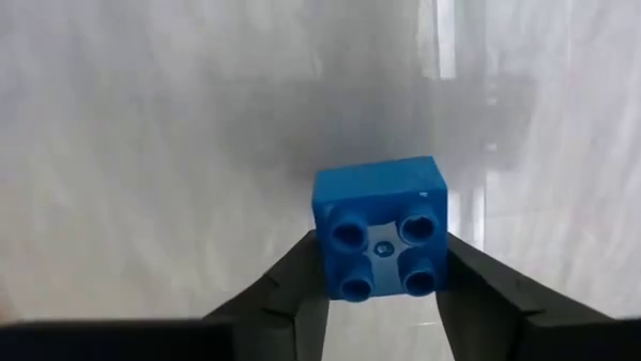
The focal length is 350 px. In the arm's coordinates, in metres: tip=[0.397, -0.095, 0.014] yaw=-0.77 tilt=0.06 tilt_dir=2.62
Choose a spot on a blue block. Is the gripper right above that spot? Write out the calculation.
Blue block: at (379, 201)
Where the gripper would land: (377, 254)
Offset right in the picture: about -0.002 m
Offset up in the picture: about 0.026 m
Picture right, in the arm's axes = (cos(yaw), sin(yaw)) = (cos(-0.77), sin(-0.77)) = (0.718, -0.696)
Picture up, in the arm's axes = (-sin(yaw), cos(yaw)) = (0.696, 0.718)
Move = offset right * picture right + offset up * picture up = -0.002 * (0.718, -0.696) + 0.026 * (0.696, 0.718) = (0.017, 0.020) m
Goal = tip + move = (0.397, -0.095) + (0.017, 0.020) = (0.414, -0.075) m
Length of the move = sqrt(0.017^2 + 0.020^2) = 0.026 m
Lined up (within 0.02 m)? 0.026 >= 0.02, so no
